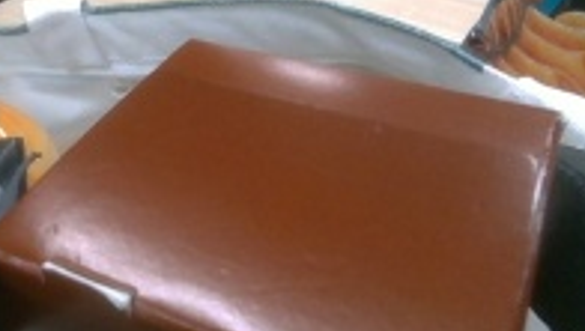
Question: Check if the surface at (43, 58) is closer to camera than the surface at (234, 195). Format: JSON
Answer: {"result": false}

Question: Give the depth of the surface at (249, 287) relative to the camera. Measure in centimetres. Format: JSON
Answer: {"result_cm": 5.3}

Question: How far is the surface at (159, 168) from me, looking through this camera? Measure in centimetres. Format: JSON
Answer: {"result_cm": 6.3}

Question: How far back from the lens is the surface at (261, 281)? Measure in centimetres. Format: JSON
Answer: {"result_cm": 5.3}

Question: Estimate the camera's range to the surface at (299, 96). Measure in centimetres. Format: JSON
Answer: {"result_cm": 7.1}

Question: From where this photo was taken, how far away is the surface at (296, 147)? Measure in centimetres. Format: JSON
Answer: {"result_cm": 6.5}

Question: What is the direct line distance between the surface at (234, 195) and the surface at (43, 58)? Measure in centimetres. Format: JSON
Answer: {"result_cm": 20.8}

